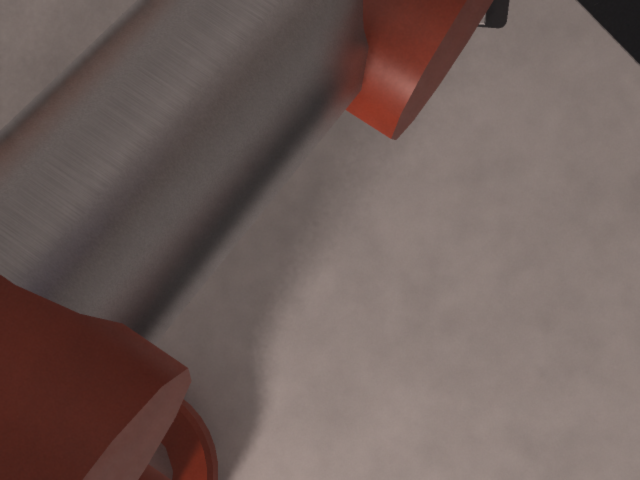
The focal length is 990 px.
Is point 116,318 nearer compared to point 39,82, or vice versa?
point 116,318

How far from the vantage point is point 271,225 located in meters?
0.782

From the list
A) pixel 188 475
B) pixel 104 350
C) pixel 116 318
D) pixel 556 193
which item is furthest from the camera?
pixel 556 193

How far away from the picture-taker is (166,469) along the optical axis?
708 mm

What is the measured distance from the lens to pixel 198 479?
0.726 meters

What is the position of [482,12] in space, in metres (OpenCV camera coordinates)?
(0.070, -0.098, 0.424)

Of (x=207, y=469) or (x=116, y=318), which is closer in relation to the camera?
(x=116, y=318)

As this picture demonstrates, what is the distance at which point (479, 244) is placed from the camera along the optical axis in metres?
0.774

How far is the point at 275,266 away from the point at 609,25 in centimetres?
95.1

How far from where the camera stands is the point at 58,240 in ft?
0.906

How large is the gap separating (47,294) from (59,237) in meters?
0.016

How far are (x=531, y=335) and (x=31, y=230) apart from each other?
0.552 metres

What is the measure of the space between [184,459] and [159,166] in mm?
473

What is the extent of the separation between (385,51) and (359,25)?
0.013 meters

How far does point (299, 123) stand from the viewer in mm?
334

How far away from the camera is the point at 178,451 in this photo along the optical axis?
729mm

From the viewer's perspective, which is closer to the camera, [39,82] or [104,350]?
[104,350]

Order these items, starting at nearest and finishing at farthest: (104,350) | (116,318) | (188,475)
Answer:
(104,350), (116,318), (188,475)

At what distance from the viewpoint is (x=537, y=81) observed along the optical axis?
788 mm

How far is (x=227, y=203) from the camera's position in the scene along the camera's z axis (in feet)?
1.028

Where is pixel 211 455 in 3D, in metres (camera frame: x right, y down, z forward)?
(-0.081, 0.160, 0.734)

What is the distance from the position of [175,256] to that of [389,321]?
48.4 centimetres

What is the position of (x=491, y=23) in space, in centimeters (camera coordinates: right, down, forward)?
(9.9, -12.6, 57.2)
